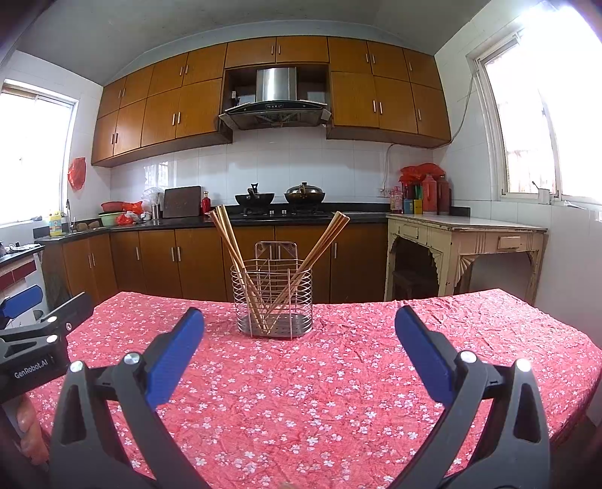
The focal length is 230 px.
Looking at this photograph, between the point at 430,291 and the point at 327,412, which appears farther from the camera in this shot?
the point at 430,291

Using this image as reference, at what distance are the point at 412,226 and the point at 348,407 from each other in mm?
1056

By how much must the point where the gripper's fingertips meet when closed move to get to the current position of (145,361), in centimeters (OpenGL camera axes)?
(-5.8, -0.6, 6.6)

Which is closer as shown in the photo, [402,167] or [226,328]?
[226,328]

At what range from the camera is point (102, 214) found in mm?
1748

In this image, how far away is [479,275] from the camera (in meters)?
1.40

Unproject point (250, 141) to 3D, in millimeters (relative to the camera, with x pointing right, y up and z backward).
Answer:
(-462, 965, -1961)

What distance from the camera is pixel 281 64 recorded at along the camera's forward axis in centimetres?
150.3

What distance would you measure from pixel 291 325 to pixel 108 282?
199.5cm

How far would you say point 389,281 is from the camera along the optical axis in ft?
4.95

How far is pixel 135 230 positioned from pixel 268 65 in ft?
5.79

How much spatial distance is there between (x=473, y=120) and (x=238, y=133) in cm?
208.2

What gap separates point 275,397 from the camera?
0.26 metres

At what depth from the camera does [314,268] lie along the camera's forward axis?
5.211ft

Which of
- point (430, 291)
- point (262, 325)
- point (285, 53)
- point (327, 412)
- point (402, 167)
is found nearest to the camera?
point (327, 412)

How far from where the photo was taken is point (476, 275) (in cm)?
143.7

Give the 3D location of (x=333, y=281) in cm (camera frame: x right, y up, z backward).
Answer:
(23.5, -25.3, -160.9)

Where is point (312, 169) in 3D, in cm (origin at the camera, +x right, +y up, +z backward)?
(11.0, 69.1, -201.2)

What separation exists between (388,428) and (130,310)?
23.39 inches

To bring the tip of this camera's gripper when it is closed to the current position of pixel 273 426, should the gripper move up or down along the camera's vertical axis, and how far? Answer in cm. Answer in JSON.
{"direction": "down", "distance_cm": 17.2}

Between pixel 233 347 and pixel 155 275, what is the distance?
161.0cm

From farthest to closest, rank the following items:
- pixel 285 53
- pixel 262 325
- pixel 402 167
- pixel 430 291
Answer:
pixel 402 167 > pixel 285 53 > pixel 430 291 > pixel 262 325

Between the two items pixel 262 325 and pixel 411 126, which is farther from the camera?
pixel 411 126

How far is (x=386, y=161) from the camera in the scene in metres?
2.00

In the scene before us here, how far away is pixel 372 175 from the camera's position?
79.68 inches

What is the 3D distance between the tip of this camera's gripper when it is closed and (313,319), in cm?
36.8

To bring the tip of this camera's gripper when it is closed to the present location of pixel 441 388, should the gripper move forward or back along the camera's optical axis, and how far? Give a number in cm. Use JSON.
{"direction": "back", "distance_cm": 6.9}
